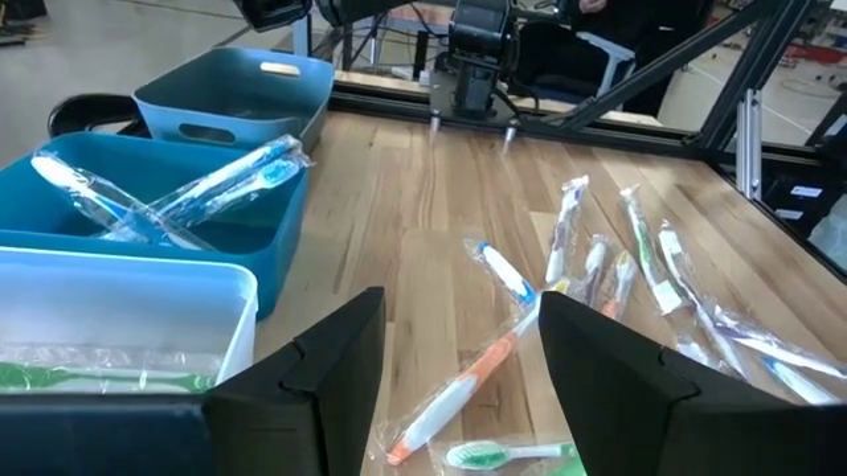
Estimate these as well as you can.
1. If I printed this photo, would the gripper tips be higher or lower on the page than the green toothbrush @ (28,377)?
higher
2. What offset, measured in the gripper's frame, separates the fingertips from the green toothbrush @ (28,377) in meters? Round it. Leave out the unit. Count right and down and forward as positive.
-0.20, 0.07, 0.07
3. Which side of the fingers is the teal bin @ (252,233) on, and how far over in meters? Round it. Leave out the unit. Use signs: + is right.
-0.16
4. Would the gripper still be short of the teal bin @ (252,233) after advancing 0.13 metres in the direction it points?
yes
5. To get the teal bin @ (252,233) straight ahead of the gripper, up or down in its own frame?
down
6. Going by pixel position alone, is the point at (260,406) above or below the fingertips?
below
